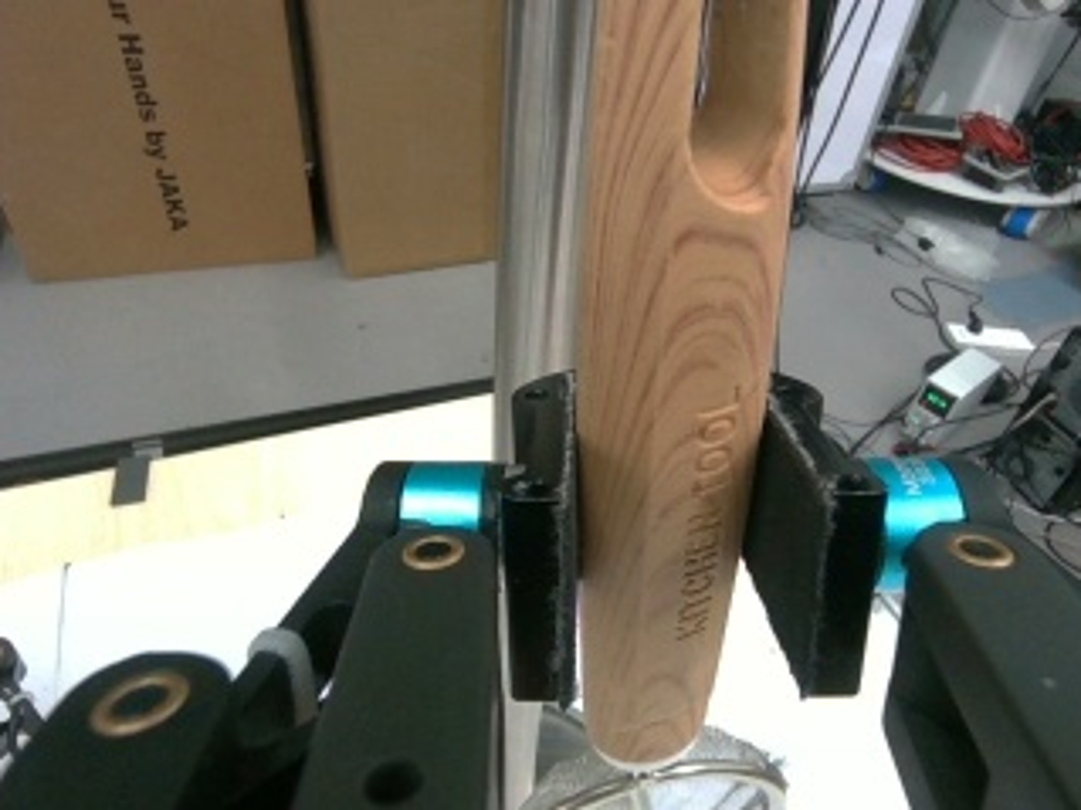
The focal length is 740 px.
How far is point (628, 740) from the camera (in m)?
0.117
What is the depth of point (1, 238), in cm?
173.4
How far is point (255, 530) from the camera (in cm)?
47.7
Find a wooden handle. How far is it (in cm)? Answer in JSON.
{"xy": [689, 164], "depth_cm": 7.5}
